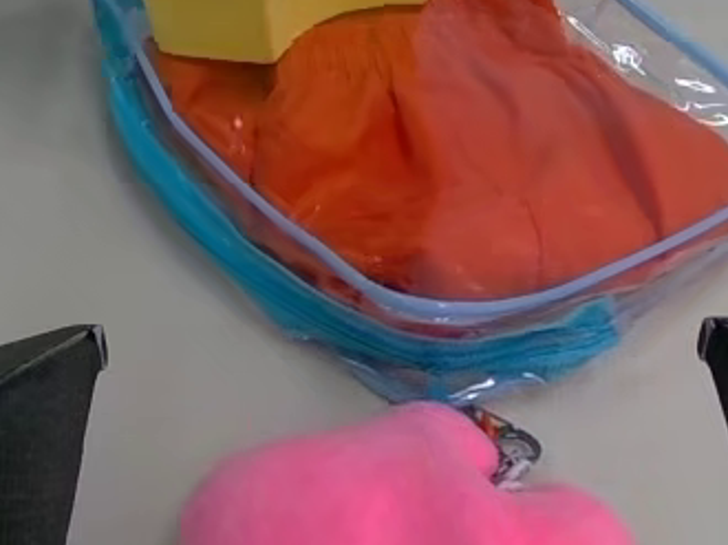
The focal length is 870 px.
The distance between the lens and the spot at pixel x=327, y=347 is 25.7 cm.
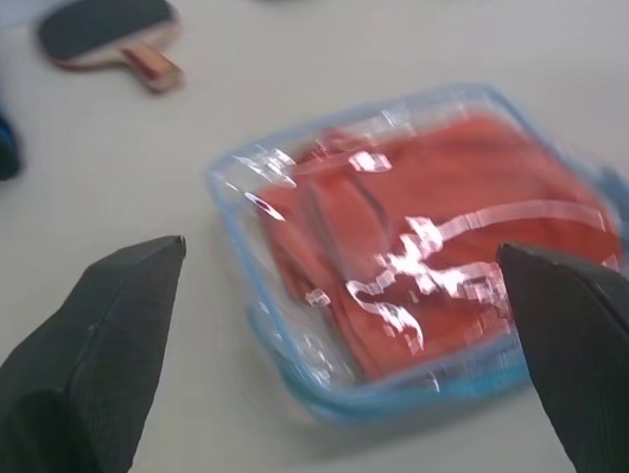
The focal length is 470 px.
The distance between the lens and the spot at pixel x=97, y=325 is 6.4 cm.
